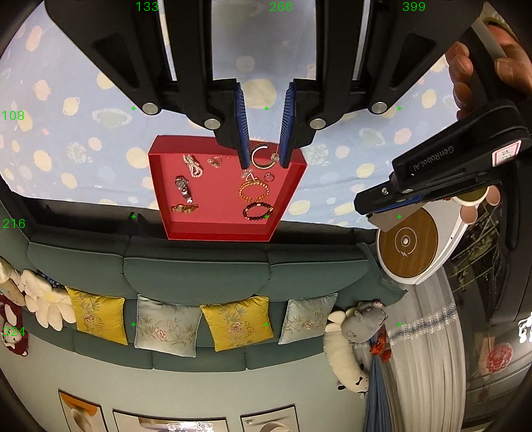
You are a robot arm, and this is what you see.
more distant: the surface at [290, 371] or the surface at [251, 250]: The surface at [290, 371]
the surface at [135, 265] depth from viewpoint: 752 mm
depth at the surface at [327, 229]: 1397 mm
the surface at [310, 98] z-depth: 64 mm
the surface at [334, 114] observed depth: 67 mm
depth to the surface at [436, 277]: 1054 mm
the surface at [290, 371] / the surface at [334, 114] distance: 1897 mm
